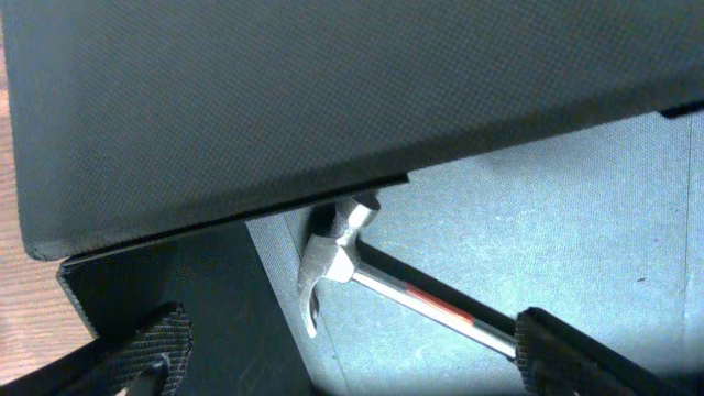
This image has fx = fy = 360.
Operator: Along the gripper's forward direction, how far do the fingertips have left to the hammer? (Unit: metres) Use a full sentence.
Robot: The approach depth from the fingertips to the hammer is about 0.055 m.
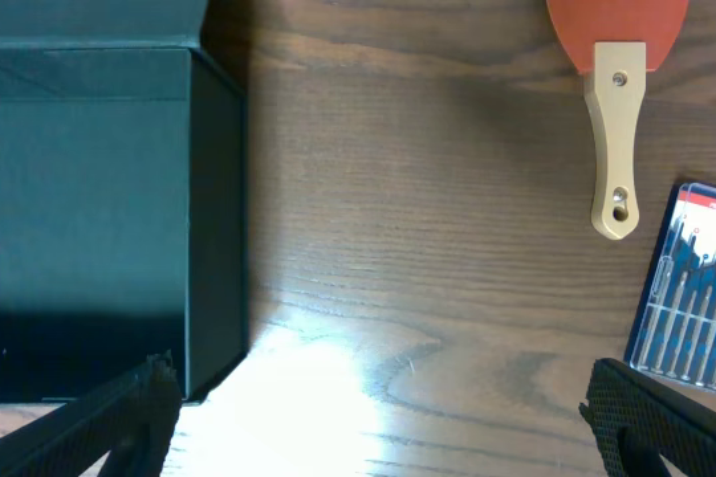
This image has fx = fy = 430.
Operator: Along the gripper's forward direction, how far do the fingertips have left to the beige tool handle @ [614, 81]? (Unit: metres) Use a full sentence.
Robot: The approach depth from the fingertips to the beige tool handle is about 0.224 m.
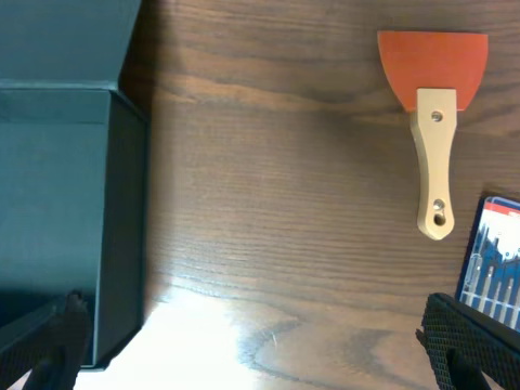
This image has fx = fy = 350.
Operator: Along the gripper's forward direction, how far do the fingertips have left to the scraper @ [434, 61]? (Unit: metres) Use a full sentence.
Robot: The approach depth from the fingertips to the scraper is about 0.251 m.
